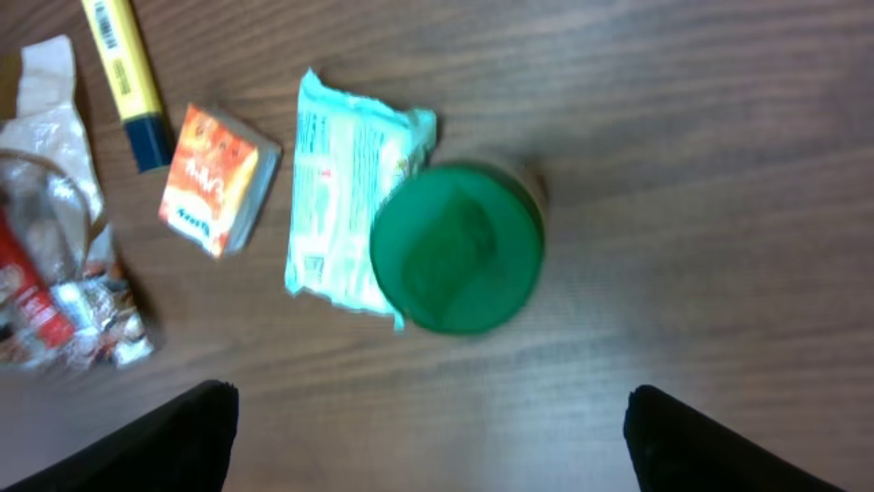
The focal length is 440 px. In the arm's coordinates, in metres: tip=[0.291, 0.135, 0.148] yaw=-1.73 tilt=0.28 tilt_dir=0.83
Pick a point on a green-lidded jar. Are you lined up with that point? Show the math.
Green-lidded jar: at (456, 234)
Spot straight below the gripper: (481, 285)
Gap right in the image ≈ -0.010 m
Gap up in the image ≈ 0.019 m
Image right, in the arm's axes = (cos(yaw), sin(yaw)) = (cos(-1.73), sin(-1.73)) = (-0.159, -0.987)
Image up, in the arm's axes = (-sin(yaw), cos(yaw)) = (0.987, -0.159)
Move = gap right · image right + gap up · image up = -0.010 · (-0.159, -0.987) + 0.019 · (0.987, -0.159) = (0.020, 0.007) m
Target = tip + move = (0.291, 0.135) + (0.020, 0.007) = (0.311, 0.142) m
Distance to move = √(0.020² + 0.007²) = 0.021 m
Lined up (within 0.02 m)? 0.021 ≥ 0.02, so no
